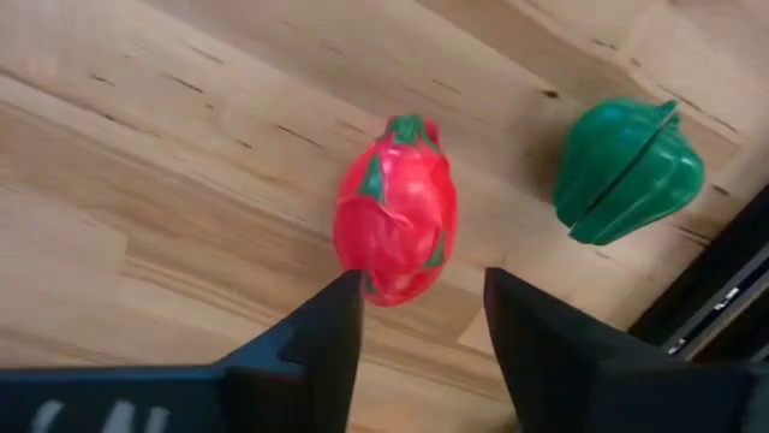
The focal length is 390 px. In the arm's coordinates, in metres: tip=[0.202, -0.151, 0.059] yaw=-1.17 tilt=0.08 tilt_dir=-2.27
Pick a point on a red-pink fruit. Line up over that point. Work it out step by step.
Red-pink fruit: at (397, 226)
Spot straight below the gripper: (423, 255)
Offset right in the picture ≈ -0.008 m
Offset up in the picture ≈ 0.009 m
Picture right, in the arm's axes = (cos(yaw), sin(yaw)) = (cos(-1.17), sin(-1.17)) = (0.390, -0.921)
Picture up, in the arm's axes = (-sin(yaw), cos(yaw)) = (0.921, 0.390)
Move = offset right · picture right + offset up · picture up = -0.008 · (0.390, -0.921) + 0.009 · (0.921, 0.390) = (0.005, 0.011) m
Target = tip + move = (0.202, -0.151) + (0.005, 0.011) = (0.207, -0.140) m
Distance to move = √(0.005² + 0.011²) = 0.012 m
Already lined up (within 0.02 m)? 0.012 < 0.02, so yes
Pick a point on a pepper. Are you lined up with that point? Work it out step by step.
Pepper: at (626, 177)
Spot straight below the gripper: (423, 255)
Offset right in the picture ≈ 0.073 m
Offset up in the picture ≈ 0.019 m
Picture right, in the arm's axes = (cos(yaw), sin(yaw)) = (cos(-1.17), sin(-1.17)) = (0.390, -0.921)
Picture up, in the arm's axes = (-sin(yaw), cos(yaw)) = (0.921, 0.390)
Move = offset right · picture right + offset up · picture up = 0.073 · (0.390, -0.921) + 0.019 · (0.921, 0.390) = (0.046, -0.060) m
Target = tip + move = (0.202, -0.151) + (0.046, -0.060) = (0.248, -0.211) m
Distance to move = √(0.046² + (-0.060)²) = 0.076 m
Lined up (within 0.02 m)? 0.076 ≥ 0.02, so no
